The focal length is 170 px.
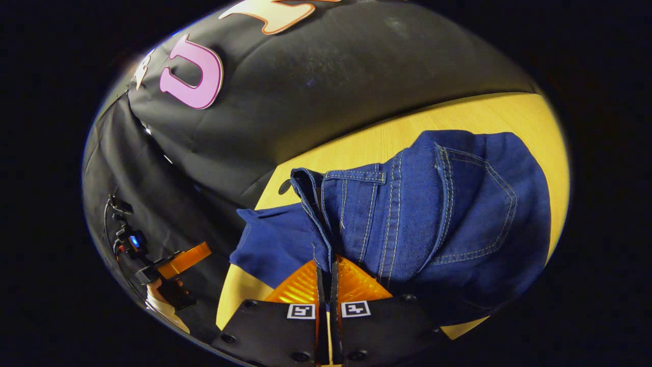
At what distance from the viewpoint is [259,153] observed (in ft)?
1.584

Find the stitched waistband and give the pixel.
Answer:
(310, 204)

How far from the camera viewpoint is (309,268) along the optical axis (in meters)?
0.113

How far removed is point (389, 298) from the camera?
2.41 inches

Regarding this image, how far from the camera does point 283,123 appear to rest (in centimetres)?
37.9

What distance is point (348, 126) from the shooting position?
0.370 metres

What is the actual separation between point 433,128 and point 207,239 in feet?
3.040

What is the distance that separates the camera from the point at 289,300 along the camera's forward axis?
0.070 m

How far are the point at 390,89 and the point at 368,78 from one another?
55 mm

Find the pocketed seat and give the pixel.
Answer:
(458, 204)

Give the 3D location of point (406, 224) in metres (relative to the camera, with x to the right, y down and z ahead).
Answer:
(0.059, 0.031, 0.109)

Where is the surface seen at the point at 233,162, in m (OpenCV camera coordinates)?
(-0.350, -0.105, 0.534)

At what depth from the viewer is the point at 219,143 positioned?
452 millimetres

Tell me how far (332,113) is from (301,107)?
0.244 ft

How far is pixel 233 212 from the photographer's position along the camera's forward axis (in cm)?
80.5

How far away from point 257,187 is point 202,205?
36.9 cm

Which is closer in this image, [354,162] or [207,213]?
[354,162]

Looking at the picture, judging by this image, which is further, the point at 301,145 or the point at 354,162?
the point at 301,145
